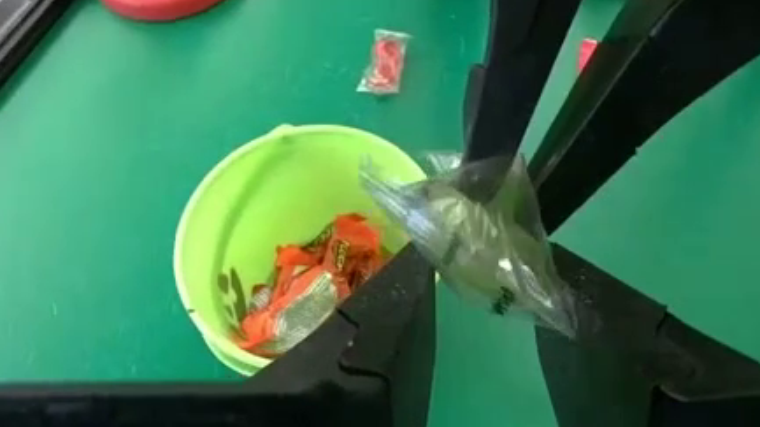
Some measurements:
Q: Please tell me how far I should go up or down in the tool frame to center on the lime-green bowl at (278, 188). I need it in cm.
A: 8.6 centimetres down
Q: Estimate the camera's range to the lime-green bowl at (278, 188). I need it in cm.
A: 37.3 centimetres
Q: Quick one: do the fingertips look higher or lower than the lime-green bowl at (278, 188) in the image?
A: lower
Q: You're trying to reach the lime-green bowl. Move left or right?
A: left
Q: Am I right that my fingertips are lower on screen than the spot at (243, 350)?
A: no
